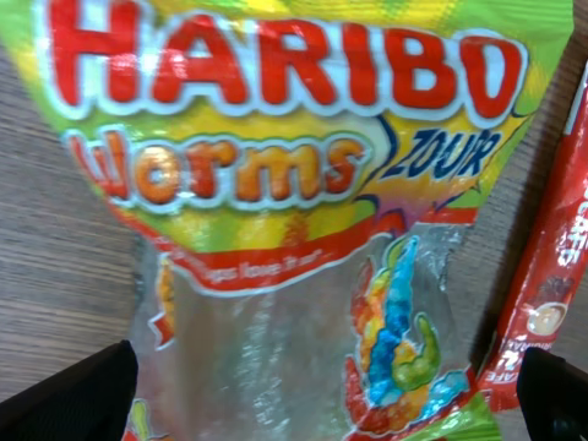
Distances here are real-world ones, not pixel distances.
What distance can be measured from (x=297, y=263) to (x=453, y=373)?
8.4cm

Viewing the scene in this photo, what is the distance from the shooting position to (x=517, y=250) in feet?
0.507

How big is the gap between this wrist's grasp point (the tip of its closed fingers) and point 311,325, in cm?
1.1

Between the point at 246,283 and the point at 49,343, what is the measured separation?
9.6 centimetres

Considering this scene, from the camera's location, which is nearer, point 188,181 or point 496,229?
point 188,181

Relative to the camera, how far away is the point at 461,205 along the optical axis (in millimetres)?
122

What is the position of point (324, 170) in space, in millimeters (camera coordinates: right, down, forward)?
(6, -10, 83)

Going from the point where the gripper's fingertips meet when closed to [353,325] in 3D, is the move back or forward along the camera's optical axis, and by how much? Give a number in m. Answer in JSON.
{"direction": "forward", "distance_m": 0.026}

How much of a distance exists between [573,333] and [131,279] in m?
0.192

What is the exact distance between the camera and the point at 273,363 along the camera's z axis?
0.101 m

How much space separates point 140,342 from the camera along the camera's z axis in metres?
0.125

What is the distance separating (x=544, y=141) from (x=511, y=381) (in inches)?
4.08

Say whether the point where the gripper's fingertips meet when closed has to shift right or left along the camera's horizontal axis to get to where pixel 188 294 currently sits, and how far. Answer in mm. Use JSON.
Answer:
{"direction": "left", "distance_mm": 32}

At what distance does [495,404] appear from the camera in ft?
0.567

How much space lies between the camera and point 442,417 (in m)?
0.132

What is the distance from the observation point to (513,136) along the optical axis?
108 millimetres

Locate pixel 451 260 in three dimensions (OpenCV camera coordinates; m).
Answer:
(0.062, 0.016, 0.151)

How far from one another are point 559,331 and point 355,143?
0.512 feet

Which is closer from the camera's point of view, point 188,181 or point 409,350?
point 188,181

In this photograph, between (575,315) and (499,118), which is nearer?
(499,118)

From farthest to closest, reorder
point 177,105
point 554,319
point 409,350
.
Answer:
point 554,319 > point 409,350 > point 177,105

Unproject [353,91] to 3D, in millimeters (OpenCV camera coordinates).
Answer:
(13, -28, 84)

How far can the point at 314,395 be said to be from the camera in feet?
0.371

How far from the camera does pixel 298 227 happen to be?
0.279 ft

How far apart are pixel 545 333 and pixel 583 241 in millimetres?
42

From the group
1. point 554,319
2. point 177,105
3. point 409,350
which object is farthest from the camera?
point 554,319

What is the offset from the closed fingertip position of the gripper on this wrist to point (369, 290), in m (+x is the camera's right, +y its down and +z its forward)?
(0.016, -0.012, 0.031)
